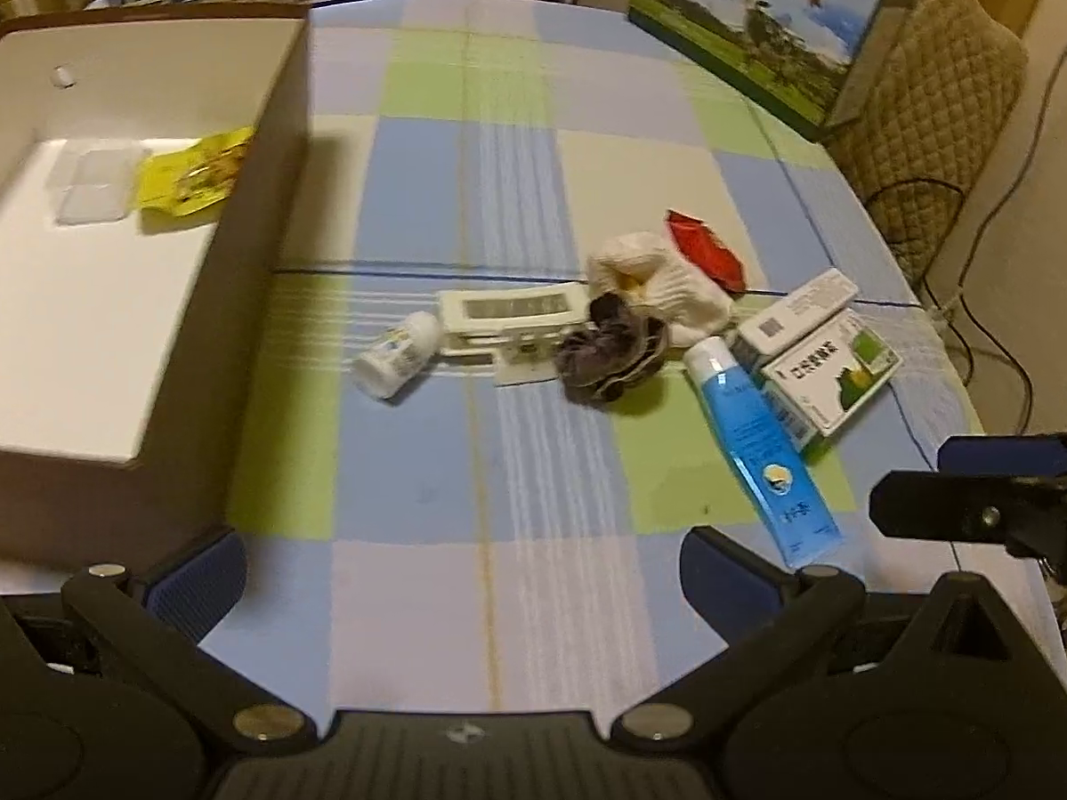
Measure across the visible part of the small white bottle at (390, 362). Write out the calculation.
Real size ~ 5.4 cm
Endpoints: (361, 388), (438, 320)
Size in pixels = sqrt((438 - 361)**2 + (388 - 320)**2) = 103 px
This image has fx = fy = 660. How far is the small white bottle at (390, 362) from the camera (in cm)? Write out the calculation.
Distance = focal length * real size / size in pixels = 660 * 5.4 / 103 = 34.6 cm
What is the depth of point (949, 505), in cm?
15.5
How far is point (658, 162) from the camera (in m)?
0.51
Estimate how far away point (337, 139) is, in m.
0.47
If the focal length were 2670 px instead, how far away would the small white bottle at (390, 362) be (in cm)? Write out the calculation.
Distance = focal length * real size / size in pixels = 2670 * 5.4 / 103 = 140.0 cm
